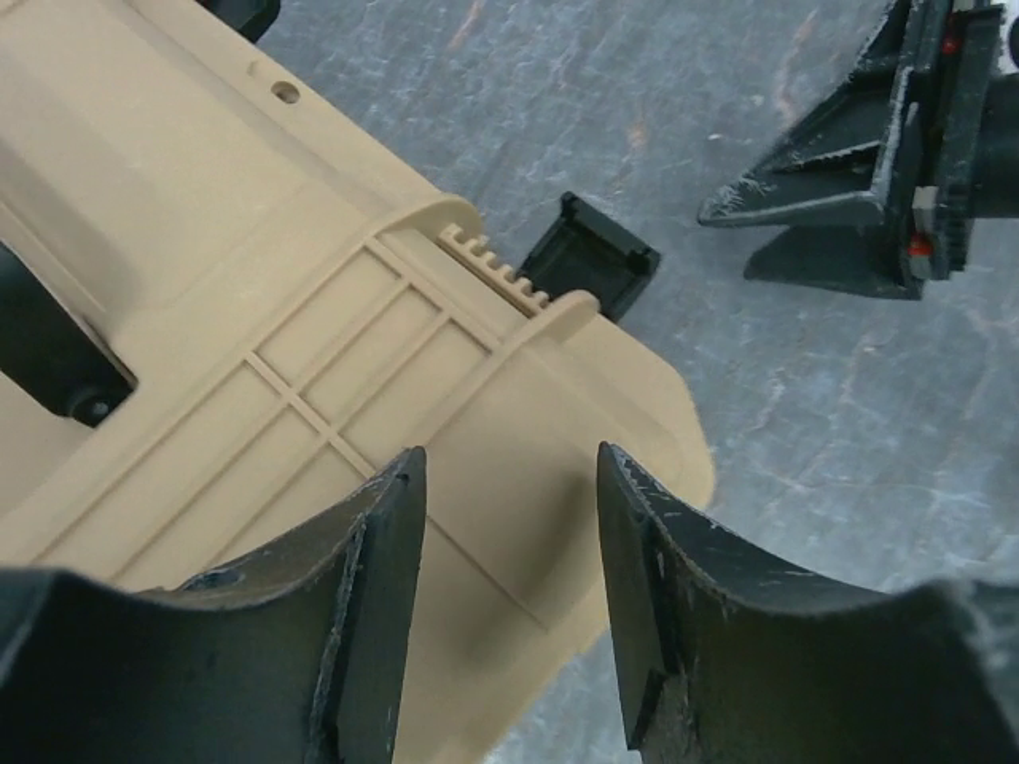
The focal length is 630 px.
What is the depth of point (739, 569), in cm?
7.9
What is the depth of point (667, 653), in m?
0.083
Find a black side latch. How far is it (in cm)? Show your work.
Pixel: (585, 253)
Edges: (545, 235), (640, 292)
Size in the image = sqrt((640 - 545)^2 + (292 - 235)^2) = 111 px
Physical size: about 4.8 cm
Depth = focal length * physical size / size in the image = 630 * 4.8 / 111 = 27.2 cm
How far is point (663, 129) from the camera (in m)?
0.457
